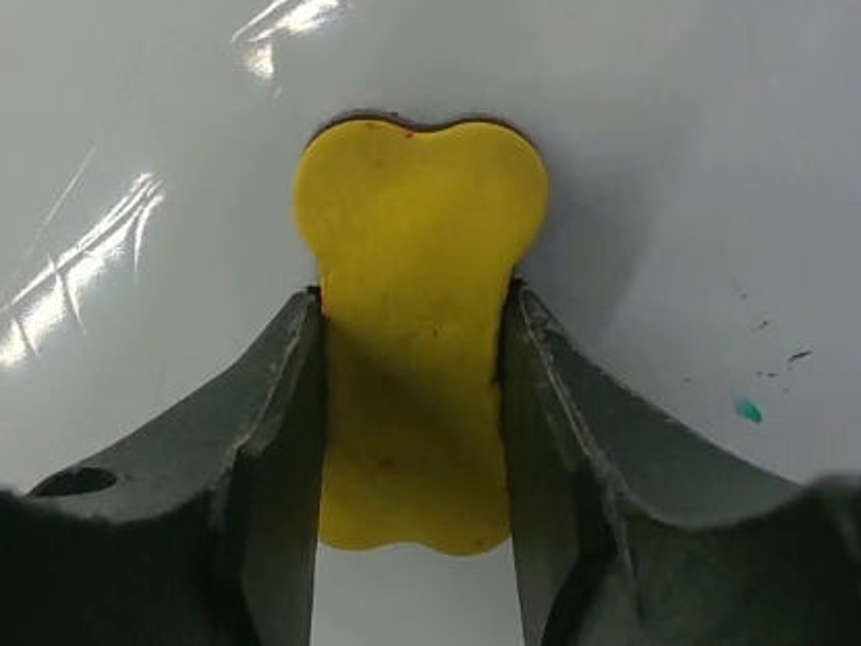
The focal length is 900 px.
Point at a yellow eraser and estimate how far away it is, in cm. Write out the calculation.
Location: (420, 271)
Opposite edges: (408, 543), (423, 132)
Size in the image = √((423 - 408)² + (543 - 132)²) = 411 px
Real size ≈ 6.6 cm
Distance from the camera = focal length · real size / size in the image = 900 · 6.6 / 411 = 14.5 cm
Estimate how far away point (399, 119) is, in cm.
14.6
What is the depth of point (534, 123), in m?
0.147
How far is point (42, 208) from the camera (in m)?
0.149
